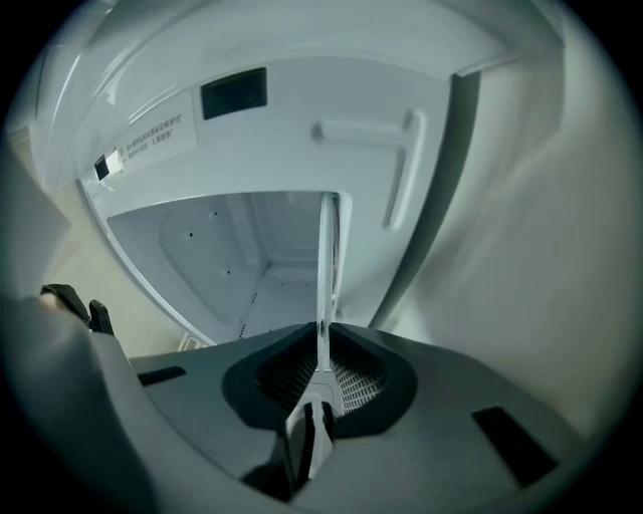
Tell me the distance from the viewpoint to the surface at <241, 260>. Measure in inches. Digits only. 13
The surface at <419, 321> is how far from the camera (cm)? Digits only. 8
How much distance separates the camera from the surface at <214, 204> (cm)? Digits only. 22
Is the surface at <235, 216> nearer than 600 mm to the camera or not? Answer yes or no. Yes
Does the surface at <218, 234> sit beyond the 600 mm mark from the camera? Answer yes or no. No
